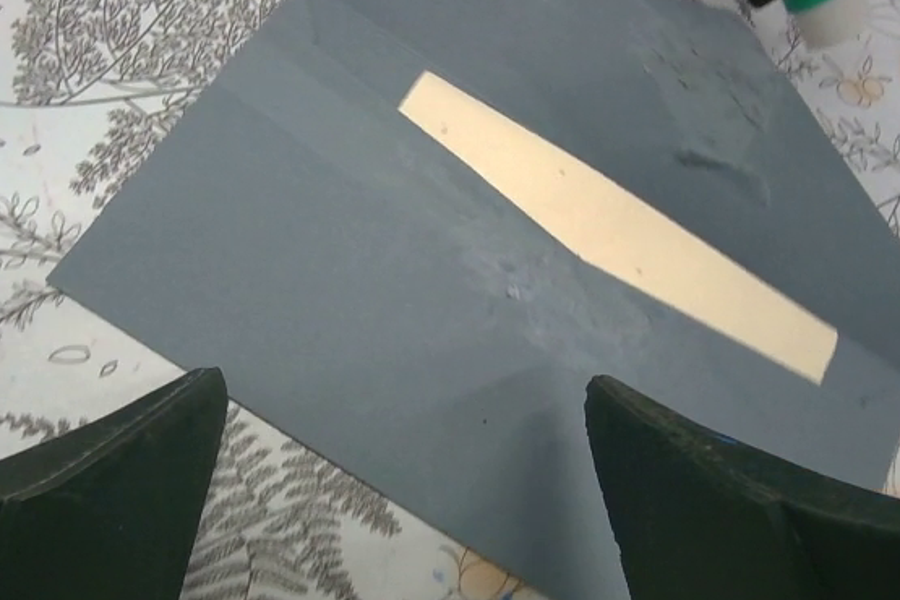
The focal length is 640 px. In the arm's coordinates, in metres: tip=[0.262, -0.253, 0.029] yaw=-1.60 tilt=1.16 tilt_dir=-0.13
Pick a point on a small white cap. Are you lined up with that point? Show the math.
Small white cap: at (834, 21)
Spot straight below the gripper: (392, 396)
Error right in the image ≈ 0.119 m
Error up in the image ≈ 0.106 m
Image right, in the arm's axes = (cos(yaw), sin(yaw)) = (cos(-1.60), sin(-1.60)) = (-0.029, -1.000)
Image up, in the arm's axes = (-sin(yaw), cos(yaw)) = (1.000, -0.029)
Move = error right × image right + error up × image up = 0.119 × (-0.029, -1.000) + 0.106 × (1.000, -0.029) = (0.103, -0.122) m
New position = tip + move = (0.262, -0.253) + (0.103, -0.122) = (0.365, -0.375) m
Distance to move = √(0.103² + (-0.122)²) = 0.160 m
Lined up (within 0.02 m)? 0.160 ≥ 0.02, so no
